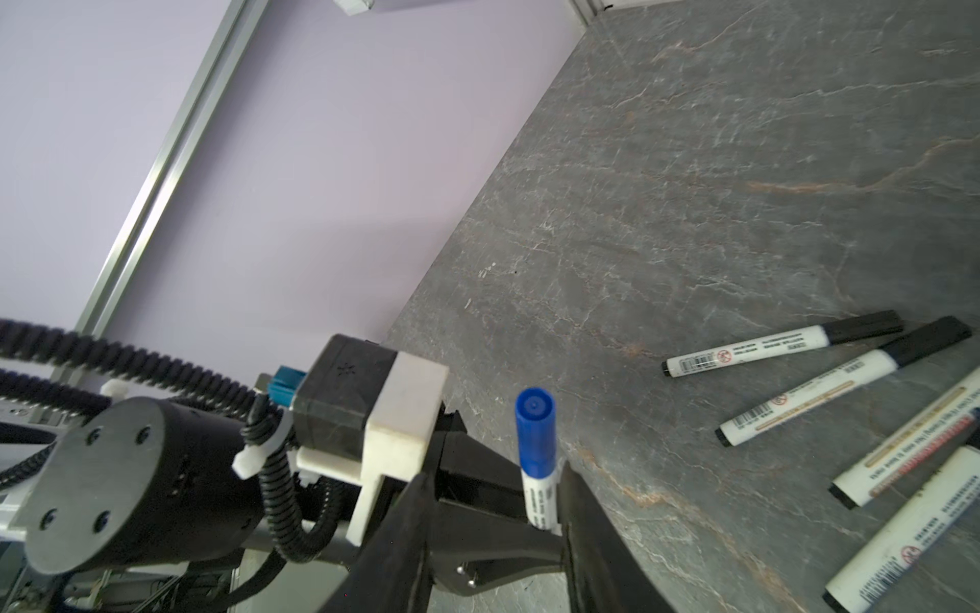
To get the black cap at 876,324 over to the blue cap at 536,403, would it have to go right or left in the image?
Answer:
left
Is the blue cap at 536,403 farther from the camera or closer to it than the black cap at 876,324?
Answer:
closer
